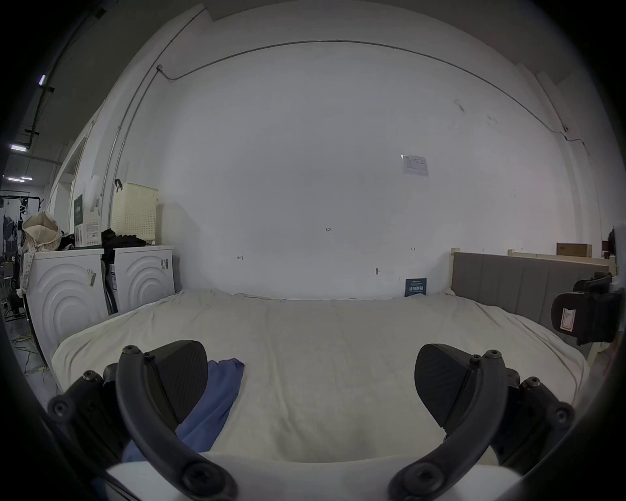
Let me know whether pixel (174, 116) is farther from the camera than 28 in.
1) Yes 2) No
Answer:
1) Yes
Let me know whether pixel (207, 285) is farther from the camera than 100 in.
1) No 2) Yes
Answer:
1) No
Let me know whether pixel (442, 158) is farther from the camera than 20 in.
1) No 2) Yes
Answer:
2) Yes
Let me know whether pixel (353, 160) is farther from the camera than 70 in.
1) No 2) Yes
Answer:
1) No
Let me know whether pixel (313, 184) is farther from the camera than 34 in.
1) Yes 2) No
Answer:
1) Yes
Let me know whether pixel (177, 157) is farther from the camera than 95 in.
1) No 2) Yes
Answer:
1) No
